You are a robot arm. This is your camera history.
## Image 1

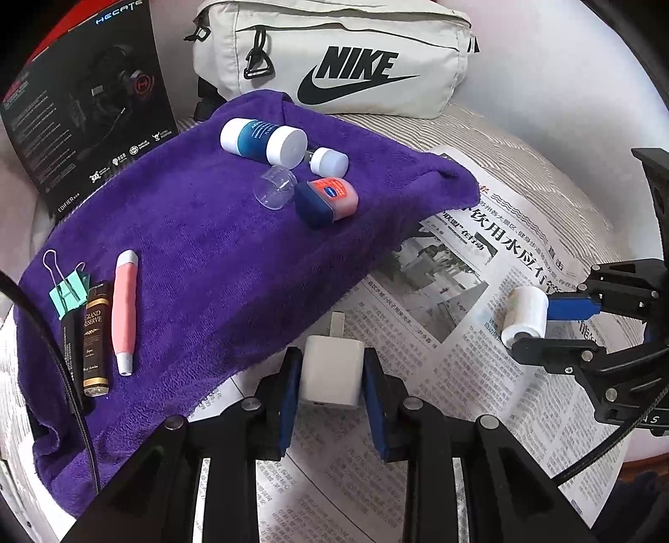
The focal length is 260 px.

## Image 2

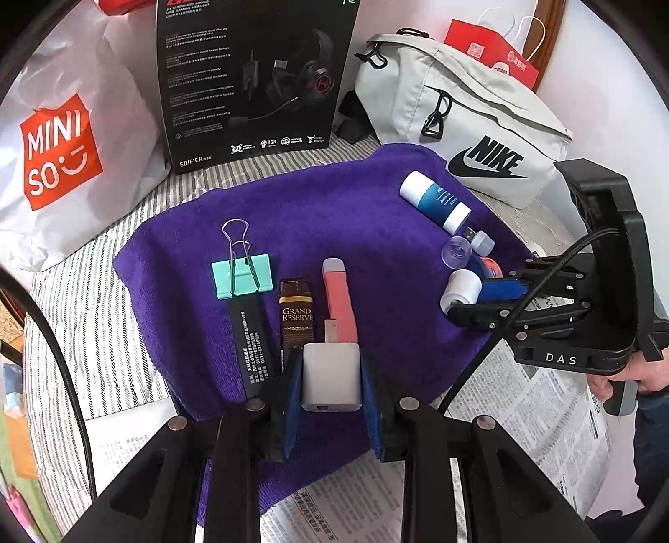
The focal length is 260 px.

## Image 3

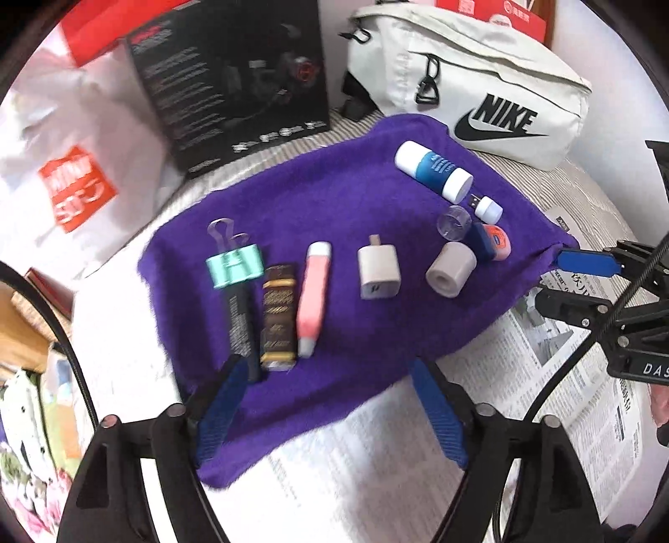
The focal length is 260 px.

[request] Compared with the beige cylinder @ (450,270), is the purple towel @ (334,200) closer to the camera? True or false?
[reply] false
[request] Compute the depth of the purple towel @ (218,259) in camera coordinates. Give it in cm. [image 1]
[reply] about 15.0cm
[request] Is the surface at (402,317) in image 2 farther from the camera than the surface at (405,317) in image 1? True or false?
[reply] true
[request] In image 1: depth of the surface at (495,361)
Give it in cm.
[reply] about 12.4cm
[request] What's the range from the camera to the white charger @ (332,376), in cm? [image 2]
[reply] about 10.3cm
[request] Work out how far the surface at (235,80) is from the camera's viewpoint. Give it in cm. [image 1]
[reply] about 19.8cm
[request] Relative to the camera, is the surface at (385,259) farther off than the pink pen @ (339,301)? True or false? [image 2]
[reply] true
